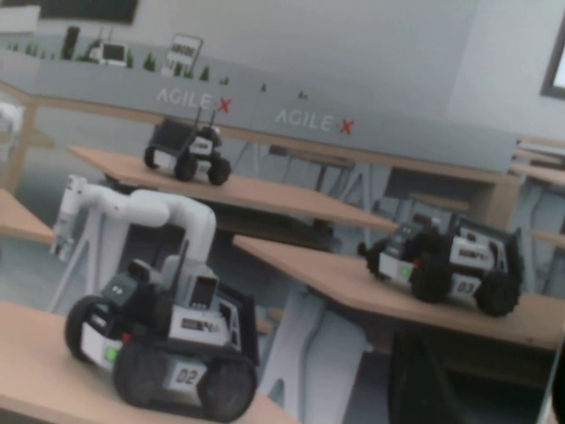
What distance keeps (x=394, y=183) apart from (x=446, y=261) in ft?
0.09

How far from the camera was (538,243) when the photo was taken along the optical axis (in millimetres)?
137

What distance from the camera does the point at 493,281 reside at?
13.7cm

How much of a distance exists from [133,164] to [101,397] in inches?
2.85

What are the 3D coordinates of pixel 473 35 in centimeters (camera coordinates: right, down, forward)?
(5.3, -5.1, 14.8)

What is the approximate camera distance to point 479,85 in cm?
14.6

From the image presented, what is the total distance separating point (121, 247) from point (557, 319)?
12.3cm

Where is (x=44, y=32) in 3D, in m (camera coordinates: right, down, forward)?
(-0.084, -0.068, 0.193)

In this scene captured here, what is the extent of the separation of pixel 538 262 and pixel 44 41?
0.578ft

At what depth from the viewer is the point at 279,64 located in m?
0.16

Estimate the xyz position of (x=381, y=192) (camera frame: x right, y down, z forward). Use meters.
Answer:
(0.028, -0.009, 0.150)

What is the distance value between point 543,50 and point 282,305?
97mm

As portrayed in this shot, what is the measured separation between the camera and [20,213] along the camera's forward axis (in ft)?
0.60

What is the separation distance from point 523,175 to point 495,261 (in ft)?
0.08

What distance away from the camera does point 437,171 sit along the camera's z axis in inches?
5.76

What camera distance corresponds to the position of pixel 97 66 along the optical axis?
18.3 centimetres

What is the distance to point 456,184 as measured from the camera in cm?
14.4

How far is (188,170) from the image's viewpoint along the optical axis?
163 mm
